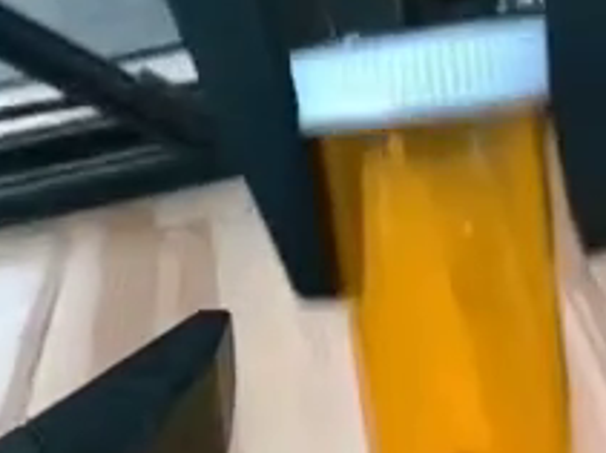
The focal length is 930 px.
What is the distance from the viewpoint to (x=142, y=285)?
1.439 feet

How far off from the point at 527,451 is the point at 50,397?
1.033 feet

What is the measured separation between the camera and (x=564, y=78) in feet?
0.302

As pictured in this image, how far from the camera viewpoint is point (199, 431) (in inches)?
3.47

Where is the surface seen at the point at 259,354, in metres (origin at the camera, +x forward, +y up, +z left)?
(0.381, -0.052, 0.017)

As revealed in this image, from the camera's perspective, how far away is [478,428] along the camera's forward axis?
10.2 cm

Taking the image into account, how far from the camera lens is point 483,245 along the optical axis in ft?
0.320

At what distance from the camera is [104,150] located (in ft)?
1.719

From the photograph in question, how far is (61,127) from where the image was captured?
0.542m

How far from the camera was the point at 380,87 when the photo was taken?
0.094 meters

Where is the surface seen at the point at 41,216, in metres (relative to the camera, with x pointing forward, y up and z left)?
(0.506, 0.006, 0.140)

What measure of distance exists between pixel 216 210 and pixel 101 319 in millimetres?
88

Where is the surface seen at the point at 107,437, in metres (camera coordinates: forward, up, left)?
(0.073, -0.016, 0.015)

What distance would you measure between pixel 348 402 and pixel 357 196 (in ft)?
0.846

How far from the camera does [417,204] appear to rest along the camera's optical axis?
9.7 cm
